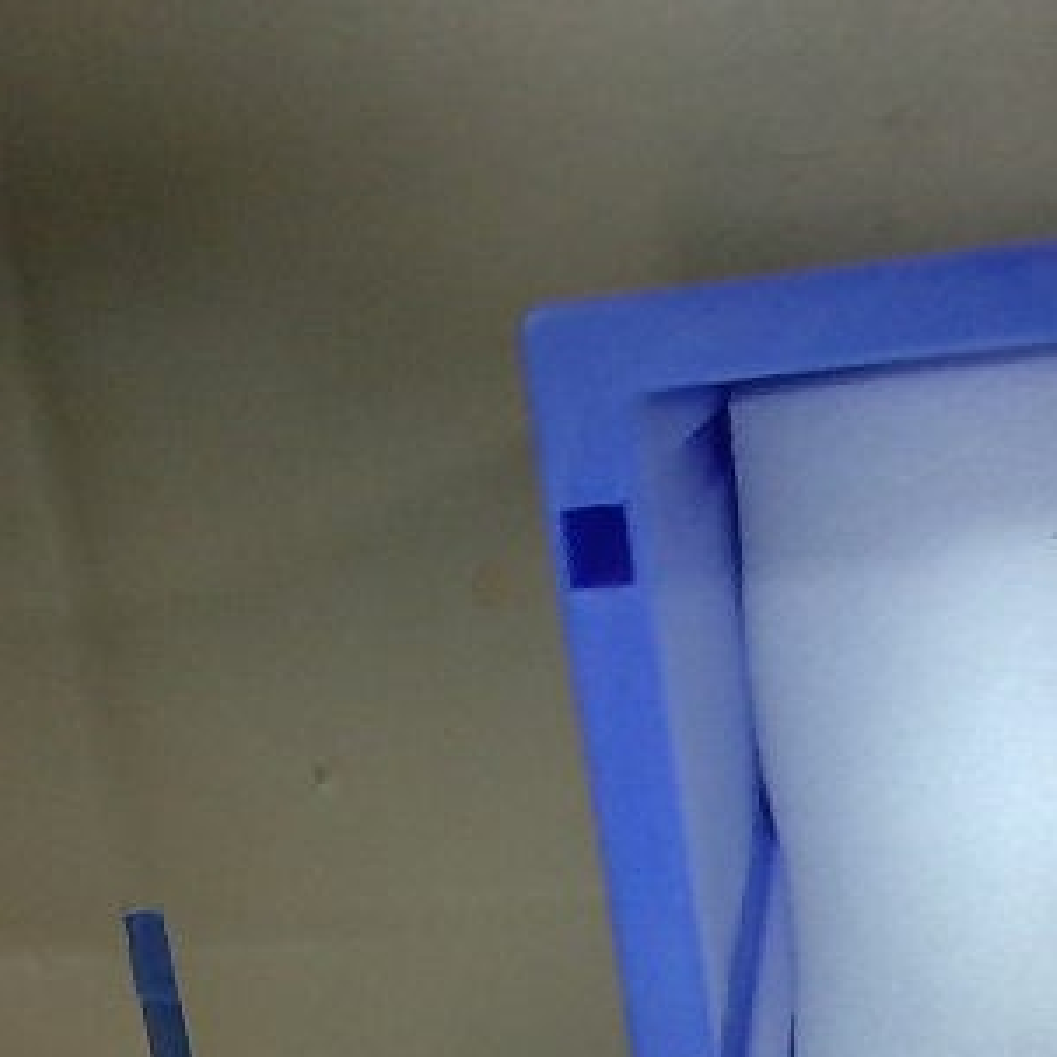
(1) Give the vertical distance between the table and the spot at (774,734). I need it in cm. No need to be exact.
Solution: 3
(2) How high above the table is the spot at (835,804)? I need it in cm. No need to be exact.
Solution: 3
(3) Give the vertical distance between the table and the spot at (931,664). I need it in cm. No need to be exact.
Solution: 3
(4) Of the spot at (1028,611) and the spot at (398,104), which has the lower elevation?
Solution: spot at (398,104)
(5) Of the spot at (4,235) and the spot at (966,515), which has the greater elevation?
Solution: spot at (966,515)
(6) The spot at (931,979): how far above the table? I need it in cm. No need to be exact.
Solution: 3
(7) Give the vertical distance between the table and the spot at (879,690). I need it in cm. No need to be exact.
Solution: 3
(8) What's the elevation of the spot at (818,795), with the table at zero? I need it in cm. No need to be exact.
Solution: 3
